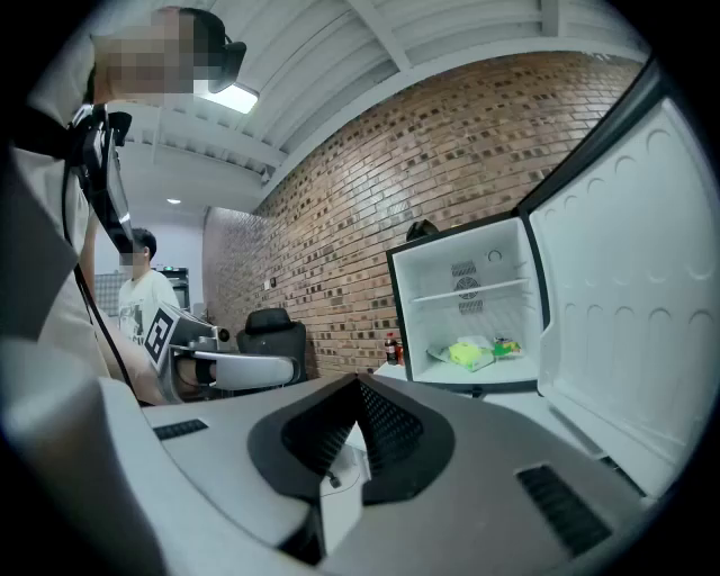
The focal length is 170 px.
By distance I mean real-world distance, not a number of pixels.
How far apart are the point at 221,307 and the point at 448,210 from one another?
146.11 inches

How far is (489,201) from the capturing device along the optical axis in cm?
59.3

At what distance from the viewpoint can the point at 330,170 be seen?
3.791 feet

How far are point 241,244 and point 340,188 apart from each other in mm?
1997

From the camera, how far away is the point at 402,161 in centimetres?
82.3

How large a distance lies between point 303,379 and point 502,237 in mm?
1331

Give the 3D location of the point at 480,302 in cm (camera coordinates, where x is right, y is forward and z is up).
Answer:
(45.5, 52.6, -5.0)

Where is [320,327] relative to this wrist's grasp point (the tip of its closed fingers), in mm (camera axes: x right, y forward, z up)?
(-249, 1152, -250)

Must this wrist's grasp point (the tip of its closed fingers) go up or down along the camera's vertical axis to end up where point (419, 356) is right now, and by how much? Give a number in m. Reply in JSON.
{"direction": "down", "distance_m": 0.176}

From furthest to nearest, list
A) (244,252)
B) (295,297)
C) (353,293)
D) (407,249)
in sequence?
(244,252) > (295,297) > (353,293) > (407,249)

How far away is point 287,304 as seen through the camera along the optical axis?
4.992 ft

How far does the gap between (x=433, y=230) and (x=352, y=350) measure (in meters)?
0.856

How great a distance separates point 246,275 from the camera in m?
2.137

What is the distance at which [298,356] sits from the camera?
113.9 centimetres

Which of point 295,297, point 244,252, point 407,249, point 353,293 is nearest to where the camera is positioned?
point 407,249

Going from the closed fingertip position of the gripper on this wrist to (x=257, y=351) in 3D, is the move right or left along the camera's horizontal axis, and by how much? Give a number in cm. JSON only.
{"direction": "left", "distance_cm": 67.1}

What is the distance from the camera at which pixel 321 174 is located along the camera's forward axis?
1.212 metres

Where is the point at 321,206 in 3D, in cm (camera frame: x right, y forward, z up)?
(-25.0, 121.7, 62.5)

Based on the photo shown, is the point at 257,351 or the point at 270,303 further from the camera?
the point at 270,303

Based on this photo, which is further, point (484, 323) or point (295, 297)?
point (295, 297)

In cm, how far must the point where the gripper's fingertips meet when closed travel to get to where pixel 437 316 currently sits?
62.0

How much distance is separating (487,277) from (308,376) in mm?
1476

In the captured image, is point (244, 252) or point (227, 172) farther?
point (244, 252)

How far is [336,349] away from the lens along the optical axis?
3.820ft

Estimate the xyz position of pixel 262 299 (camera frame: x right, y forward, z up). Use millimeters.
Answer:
(-1064, 1848, -138)

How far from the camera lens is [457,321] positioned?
0.579 meters

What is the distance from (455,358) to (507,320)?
0.231 metres
